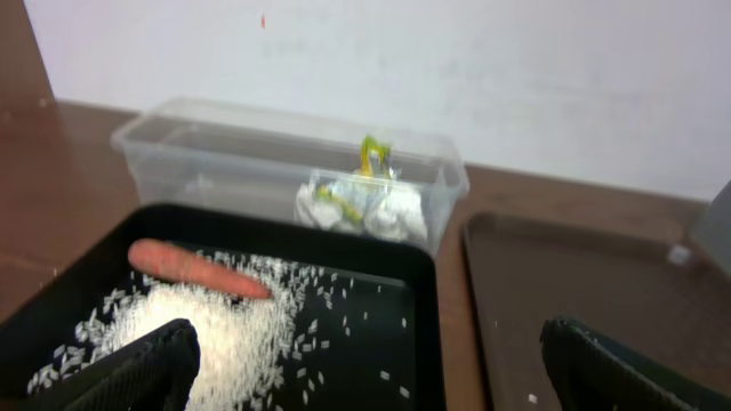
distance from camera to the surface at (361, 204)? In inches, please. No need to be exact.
13 in

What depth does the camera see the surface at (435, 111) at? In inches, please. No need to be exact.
23 in

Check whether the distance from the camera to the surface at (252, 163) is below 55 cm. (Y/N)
Y

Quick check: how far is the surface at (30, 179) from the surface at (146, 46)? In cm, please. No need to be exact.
26 cm

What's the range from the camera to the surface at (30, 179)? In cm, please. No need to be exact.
42 cm

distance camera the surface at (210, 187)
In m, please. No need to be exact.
0.33 m

